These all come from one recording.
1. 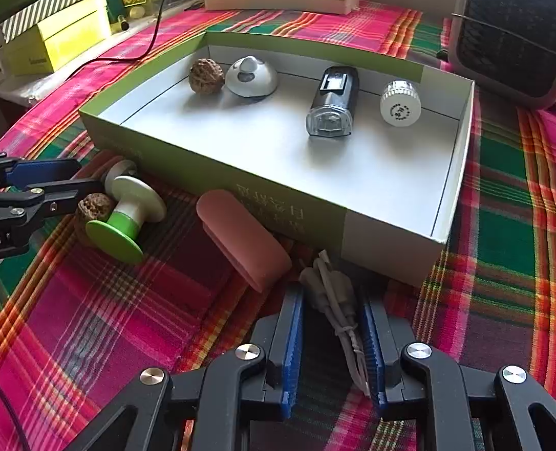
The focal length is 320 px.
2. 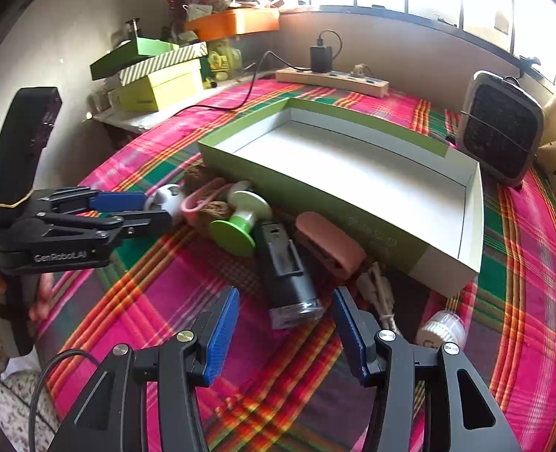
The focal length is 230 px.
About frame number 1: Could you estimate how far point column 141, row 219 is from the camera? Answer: 14.6 centimetres
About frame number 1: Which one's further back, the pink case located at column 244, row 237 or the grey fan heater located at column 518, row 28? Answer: the grey fan heater
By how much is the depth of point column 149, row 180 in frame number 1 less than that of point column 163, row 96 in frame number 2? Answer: 22.9 centimetres
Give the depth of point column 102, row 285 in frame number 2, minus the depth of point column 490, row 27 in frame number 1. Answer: -3.3 centimetres
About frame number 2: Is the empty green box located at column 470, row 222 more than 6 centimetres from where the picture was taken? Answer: yes
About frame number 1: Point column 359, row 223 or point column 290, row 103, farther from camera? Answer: point column 290, row 103
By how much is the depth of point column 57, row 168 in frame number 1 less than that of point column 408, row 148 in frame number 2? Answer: 2.7 centimetres
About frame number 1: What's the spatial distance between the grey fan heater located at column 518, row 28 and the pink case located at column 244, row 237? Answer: 26.3 centimetres
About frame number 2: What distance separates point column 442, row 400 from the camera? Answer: 4.0 centimetres
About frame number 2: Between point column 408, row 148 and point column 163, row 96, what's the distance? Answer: 50.1 centimetres
